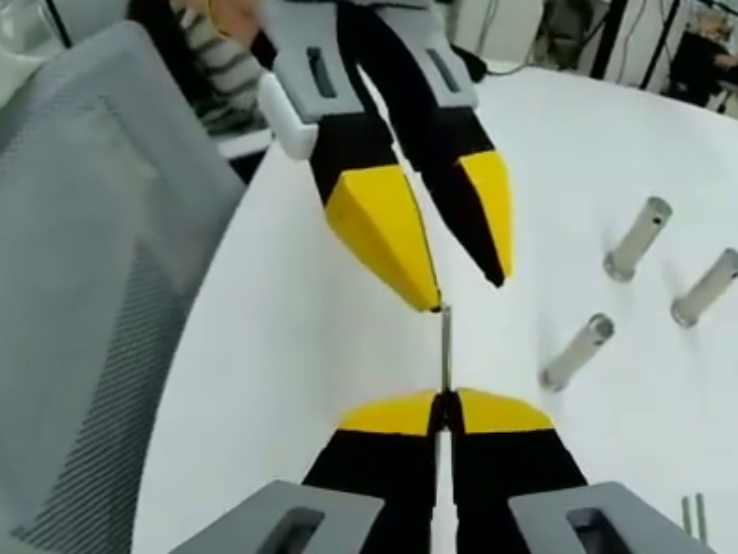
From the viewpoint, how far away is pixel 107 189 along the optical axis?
0.201 m

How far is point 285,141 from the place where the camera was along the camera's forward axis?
12.6cm

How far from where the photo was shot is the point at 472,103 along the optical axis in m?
0.143

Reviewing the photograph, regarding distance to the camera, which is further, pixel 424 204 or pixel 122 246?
pixel 424 204

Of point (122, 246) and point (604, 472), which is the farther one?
point (122, 246)

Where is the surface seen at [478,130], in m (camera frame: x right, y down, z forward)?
(0.041, -0.055, 0.139)

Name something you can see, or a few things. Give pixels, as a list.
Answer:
- cotter pin (446, 341)

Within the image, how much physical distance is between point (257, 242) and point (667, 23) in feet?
6.324

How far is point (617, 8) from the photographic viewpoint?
0.526 m

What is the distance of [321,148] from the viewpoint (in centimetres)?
12.0

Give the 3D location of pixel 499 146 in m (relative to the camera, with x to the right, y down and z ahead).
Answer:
(0.114, -0.114, 0.323)

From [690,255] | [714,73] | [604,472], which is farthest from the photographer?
[714,73]

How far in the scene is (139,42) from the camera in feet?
0.663

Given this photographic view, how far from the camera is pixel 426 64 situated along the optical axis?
14.2 centimetres

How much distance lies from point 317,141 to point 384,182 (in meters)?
0.027

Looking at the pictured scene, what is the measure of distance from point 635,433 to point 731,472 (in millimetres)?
83

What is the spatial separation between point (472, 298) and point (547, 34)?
210.7 centimetres

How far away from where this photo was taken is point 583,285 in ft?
0.769
